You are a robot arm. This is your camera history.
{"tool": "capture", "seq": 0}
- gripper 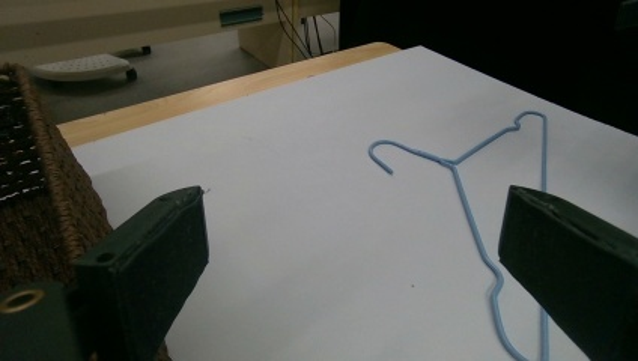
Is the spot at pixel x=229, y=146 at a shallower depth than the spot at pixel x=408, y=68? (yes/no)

yes

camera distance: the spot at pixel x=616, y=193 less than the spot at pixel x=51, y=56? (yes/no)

yes

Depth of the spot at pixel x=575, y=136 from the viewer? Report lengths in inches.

approx. 17.6 inches

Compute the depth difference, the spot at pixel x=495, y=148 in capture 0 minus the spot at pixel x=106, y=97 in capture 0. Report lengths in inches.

approx. -43.3 inches

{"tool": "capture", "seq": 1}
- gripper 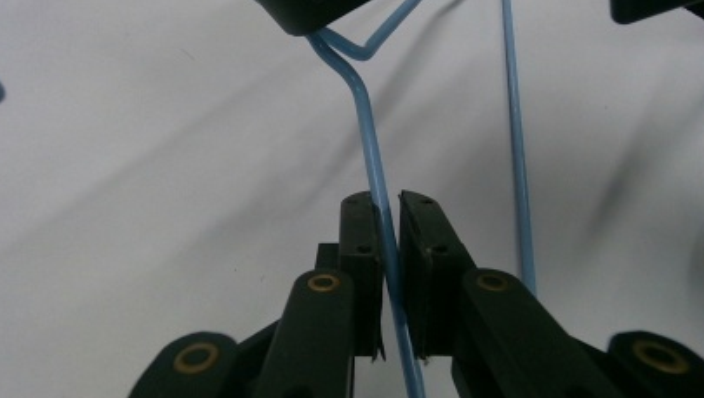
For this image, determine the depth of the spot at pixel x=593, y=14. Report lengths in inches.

approx. 9.5 inches

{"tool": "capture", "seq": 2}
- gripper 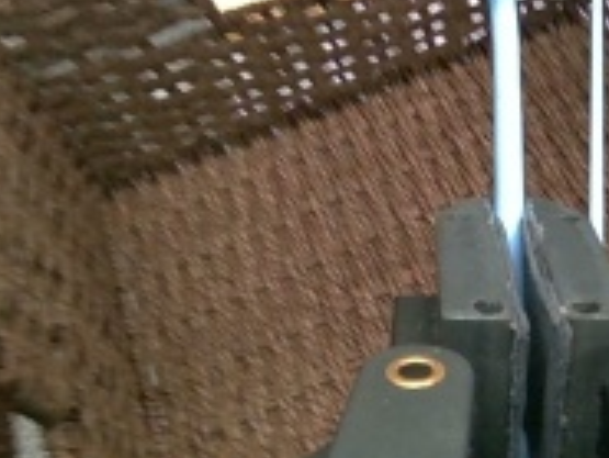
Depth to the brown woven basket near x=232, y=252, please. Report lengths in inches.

approx. 12.5 inches

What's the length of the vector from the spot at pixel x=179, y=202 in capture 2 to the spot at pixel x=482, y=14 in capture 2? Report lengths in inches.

approx. 6.6 inches

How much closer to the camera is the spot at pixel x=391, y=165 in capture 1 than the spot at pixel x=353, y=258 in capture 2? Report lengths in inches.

5.6 inches

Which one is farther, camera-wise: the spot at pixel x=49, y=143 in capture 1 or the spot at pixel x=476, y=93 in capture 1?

the spot at pixel x=476, y=93 in capture 1

